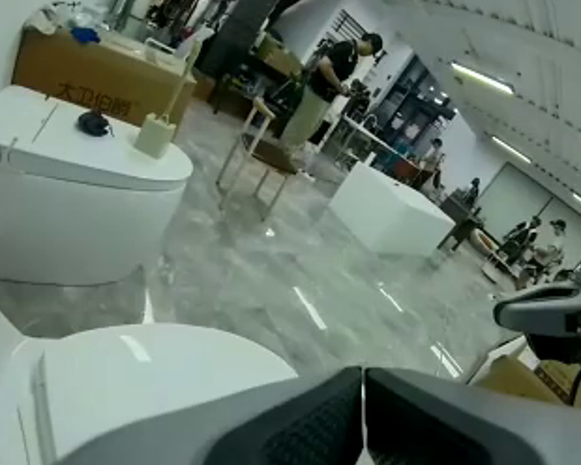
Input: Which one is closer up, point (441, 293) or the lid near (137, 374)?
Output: It looks like the lid near (137, 374) is nearer.
